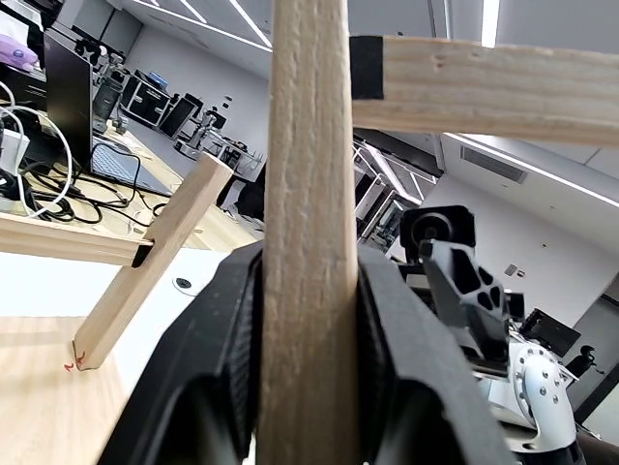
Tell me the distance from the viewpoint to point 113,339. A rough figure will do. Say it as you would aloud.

two hundred sixty-six millimetres

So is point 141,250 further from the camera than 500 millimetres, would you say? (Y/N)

N

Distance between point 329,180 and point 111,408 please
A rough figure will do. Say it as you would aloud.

two hundred eighty-two millimetres

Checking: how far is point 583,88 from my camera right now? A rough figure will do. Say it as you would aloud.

one hundred four millimetres

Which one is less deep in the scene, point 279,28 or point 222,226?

point 279,28

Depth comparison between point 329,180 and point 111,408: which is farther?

point 111,408

